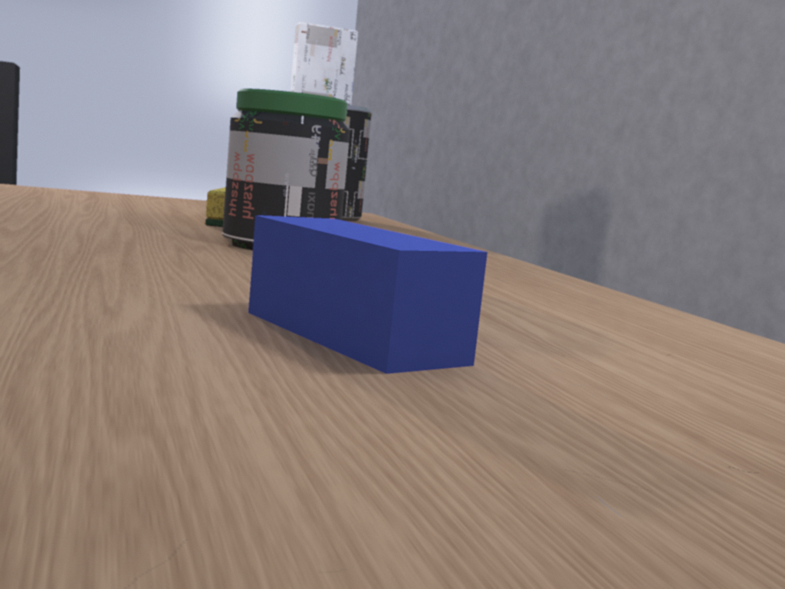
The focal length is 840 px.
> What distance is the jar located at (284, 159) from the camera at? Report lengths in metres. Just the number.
0.552
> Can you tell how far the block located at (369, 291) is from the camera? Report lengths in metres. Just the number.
0.288
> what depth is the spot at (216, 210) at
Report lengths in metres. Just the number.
0.701
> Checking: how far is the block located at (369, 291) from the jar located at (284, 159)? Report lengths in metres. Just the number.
0.286
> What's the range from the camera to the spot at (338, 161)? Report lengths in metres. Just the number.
0.574
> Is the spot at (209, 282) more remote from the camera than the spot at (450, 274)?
yes
